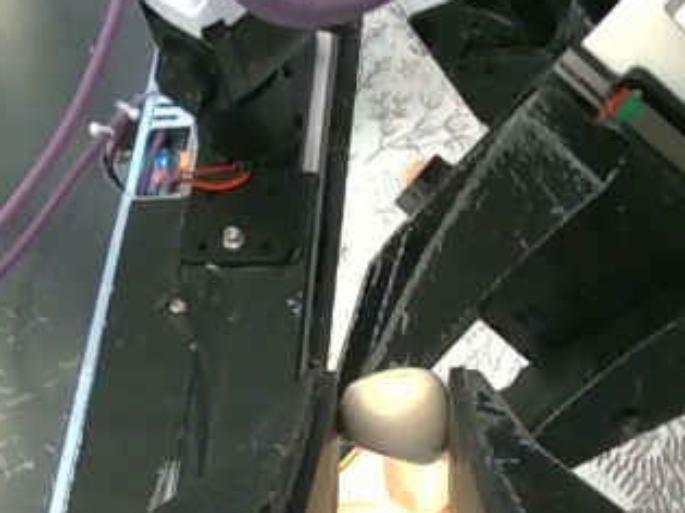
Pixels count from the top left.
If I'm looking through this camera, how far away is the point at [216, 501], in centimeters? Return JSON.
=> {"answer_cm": 9.1}
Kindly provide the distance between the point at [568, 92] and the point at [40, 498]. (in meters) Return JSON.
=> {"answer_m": 0.433}
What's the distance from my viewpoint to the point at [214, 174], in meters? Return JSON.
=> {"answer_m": 0.614}
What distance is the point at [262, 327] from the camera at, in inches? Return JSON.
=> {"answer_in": 22.1}
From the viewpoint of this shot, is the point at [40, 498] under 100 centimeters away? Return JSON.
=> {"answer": true}
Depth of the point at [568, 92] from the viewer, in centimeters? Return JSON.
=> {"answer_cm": 18.5}
